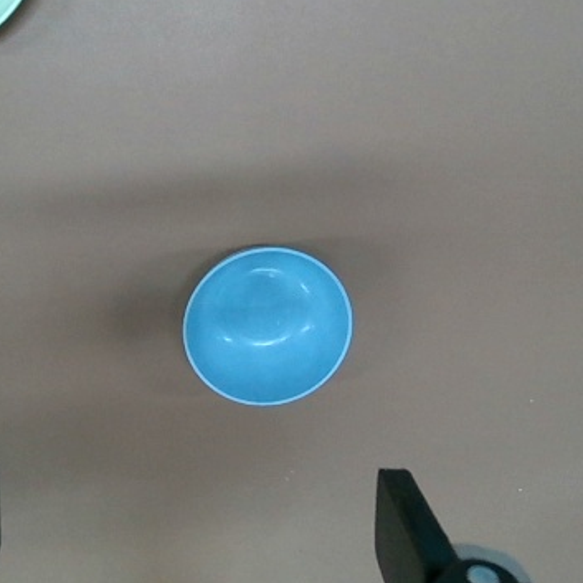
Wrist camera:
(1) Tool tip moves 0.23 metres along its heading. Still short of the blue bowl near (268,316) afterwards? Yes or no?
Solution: yes
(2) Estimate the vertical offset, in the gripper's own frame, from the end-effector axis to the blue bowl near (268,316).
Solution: It's 37 millimetres down in the gripper's frame.
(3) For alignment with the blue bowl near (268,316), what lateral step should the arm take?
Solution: Looks like 41 millimetres right.
